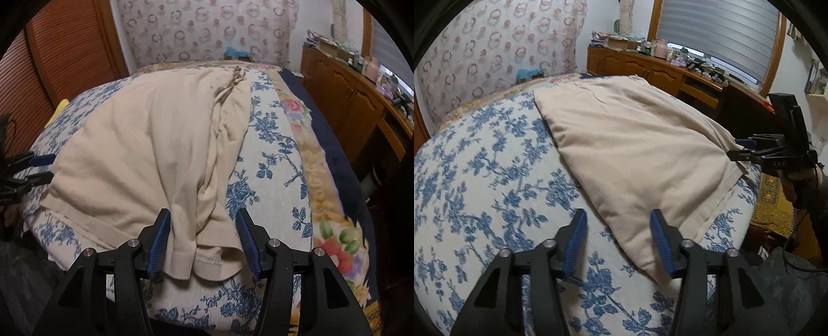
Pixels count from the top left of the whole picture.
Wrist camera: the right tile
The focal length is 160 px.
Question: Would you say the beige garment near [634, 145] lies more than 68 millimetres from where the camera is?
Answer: Yes.

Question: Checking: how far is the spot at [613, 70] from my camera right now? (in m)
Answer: 1.614 metres.

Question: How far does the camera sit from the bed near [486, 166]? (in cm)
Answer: 14.7 centimetres.

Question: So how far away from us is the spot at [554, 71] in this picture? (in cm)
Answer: 164.4 centimetres.

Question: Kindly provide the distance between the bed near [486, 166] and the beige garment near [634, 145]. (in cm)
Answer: 18.3 centimetres.

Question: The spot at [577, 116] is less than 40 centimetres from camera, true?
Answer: Yes.

